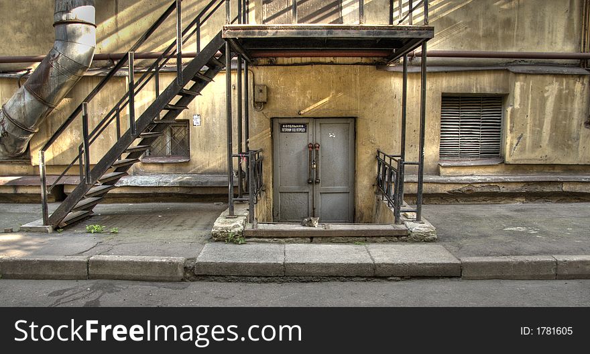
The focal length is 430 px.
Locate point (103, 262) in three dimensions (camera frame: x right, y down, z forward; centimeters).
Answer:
(-253, 113, 570)

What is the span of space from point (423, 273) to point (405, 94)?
325 centimetres

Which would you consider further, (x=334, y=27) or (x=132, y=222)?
(x=132, y=222)

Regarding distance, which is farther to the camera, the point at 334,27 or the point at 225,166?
the point at 225,166

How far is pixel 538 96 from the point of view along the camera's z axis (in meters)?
9.05

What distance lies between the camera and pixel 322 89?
8828 millimetres

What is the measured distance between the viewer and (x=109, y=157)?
7125mm

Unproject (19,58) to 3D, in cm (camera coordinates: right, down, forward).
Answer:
(-582, -251, 910)

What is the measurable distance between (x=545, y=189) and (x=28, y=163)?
11292mm

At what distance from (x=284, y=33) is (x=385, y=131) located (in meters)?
3.58

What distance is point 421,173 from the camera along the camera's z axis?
22.2 ft

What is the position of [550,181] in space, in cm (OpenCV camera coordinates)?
(543, 10, 916)

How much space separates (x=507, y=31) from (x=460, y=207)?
381 cm

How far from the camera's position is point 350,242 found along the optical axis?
6586 millimetres

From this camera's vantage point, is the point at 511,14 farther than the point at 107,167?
Yes

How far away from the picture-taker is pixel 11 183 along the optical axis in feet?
30.4

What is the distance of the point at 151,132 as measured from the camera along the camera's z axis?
7758mm

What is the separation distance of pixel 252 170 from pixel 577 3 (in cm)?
788

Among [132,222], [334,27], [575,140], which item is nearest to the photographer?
[334,27]

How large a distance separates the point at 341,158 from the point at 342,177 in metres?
0.39

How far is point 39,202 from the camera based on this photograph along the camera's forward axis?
31.3 ft

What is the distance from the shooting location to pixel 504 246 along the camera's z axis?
6270mm

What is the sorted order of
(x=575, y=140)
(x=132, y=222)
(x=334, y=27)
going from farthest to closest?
(x=575, y=140), (x=132, y=222), (x=334, y=27)
